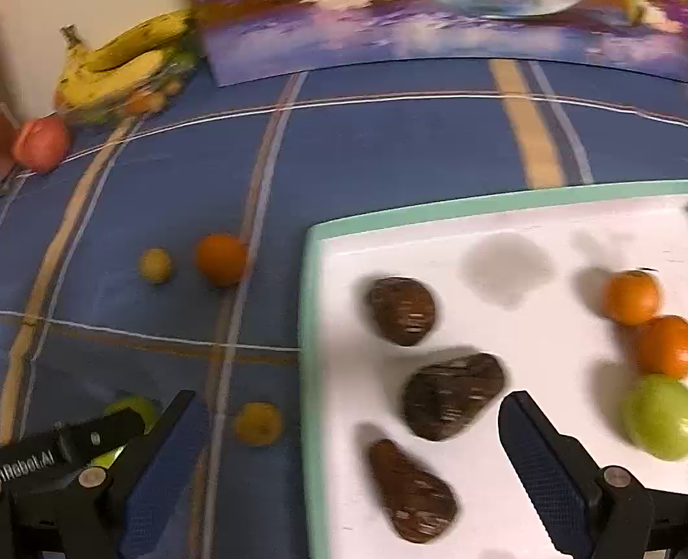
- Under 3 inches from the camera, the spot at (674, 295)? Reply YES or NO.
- NO.
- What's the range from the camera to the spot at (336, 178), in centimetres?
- 28.3 centimetres.
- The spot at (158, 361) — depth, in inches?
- 9.5 inches.
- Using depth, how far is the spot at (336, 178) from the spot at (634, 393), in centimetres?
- 23.7 centimetres.
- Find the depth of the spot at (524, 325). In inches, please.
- 8.0 inches.
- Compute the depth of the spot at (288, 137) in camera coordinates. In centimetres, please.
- 31.7 centimetres.
